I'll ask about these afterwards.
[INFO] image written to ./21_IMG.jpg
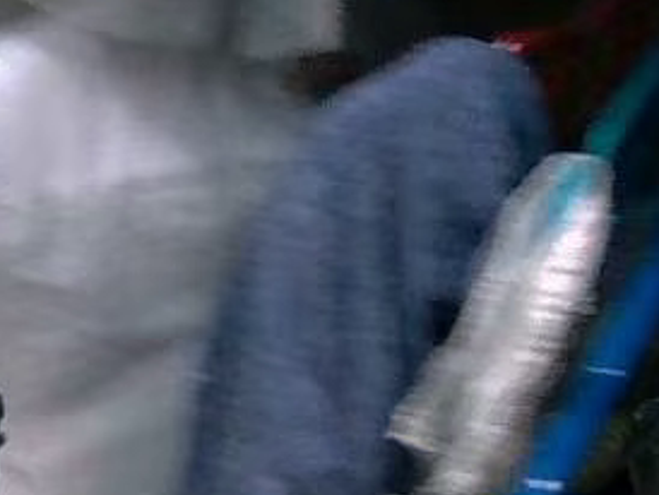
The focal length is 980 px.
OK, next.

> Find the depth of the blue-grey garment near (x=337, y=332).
215 mm
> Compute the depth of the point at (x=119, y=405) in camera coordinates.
309 mm
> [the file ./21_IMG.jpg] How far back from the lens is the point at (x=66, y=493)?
275 mm
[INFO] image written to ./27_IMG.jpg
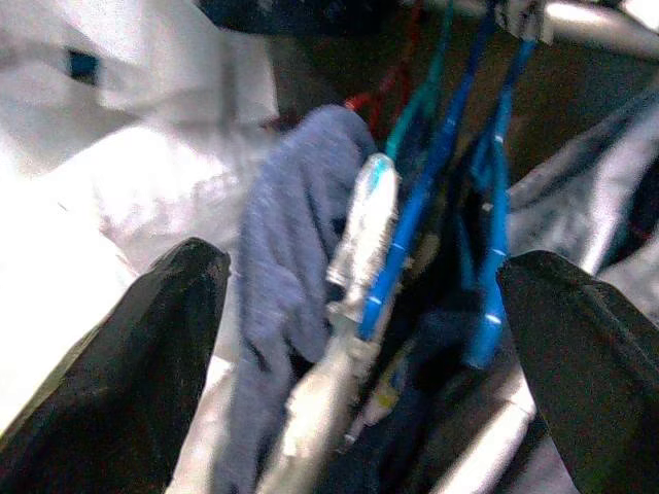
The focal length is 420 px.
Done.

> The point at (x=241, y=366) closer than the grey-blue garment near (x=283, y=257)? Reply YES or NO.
NO
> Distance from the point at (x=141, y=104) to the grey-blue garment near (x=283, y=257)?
123 mm
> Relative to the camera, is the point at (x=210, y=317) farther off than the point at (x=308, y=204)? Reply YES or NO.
NO
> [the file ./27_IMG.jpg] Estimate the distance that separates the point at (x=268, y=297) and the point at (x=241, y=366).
62 mm
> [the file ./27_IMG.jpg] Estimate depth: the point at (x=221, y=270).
95 mm
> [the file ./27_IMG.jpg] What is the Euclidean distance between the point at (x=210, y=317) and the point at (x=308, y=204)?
142 mm
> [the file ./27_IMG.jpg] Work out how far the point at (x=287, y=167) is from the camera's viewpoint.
215 mm
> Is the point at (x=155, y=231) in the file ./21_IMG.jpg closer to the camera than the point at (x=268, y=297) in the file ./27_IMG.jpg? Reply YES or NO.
NO
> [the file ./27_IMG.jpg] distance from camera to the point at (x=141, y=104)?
241 mm
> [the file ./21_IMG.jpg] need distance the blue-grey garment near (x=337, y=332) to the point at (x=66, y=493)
112 mm
